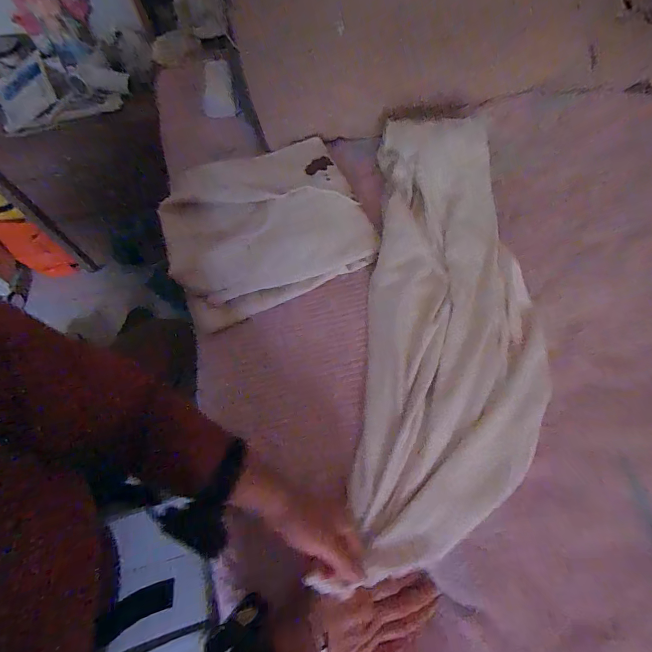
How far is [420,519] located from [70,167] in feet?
3.585

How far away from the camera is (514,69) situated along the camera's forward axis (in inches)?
37.51

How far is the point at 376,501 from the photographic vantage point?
1.454 feet

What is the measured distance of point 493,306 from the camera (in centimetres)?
53.6

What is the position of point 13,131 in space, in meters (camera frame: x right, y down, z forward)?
(-0.716, -0.446, 0.844)

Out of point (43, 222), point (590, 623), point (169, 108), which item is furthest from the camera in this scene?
point (43, 222)

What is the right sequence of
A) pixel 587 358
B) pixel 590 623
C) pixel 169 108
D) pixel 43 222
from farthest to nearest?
pixel 43 222
pixel 169 108
pixel 587 358
pixel 590 623

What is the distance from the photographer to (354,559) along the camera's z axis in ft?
1.335

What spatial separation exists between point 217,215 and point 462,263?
413 mm

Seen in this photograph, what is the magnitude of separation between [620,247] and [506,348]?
0.306 m

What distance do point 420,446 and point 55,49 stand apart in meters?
1.172

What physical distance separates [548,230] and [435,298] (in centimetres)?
29.1

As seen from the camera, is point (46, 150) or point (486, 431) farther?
point (46, 150)

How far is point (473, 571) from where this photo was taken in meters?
0.431

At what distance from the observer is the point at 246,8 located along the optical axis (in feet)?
2.505

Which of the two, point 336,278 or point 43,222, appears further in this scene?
point 43,222

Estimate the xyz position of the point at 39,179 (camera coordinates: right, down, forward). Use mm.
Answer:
(-715, -365, 920)

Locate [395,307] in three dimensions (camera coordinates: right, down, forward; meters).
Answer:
(0.104, -0.028, 0.555)

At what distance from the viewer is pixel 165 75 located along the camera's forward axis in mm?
856

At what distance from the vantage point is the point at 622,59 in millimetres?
789

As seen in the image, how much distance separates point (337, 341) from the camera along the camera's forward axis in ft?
1.857

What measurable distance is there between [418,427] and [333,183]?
42.9 cm

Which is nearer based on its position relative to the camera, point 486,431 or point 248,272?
point 486,431
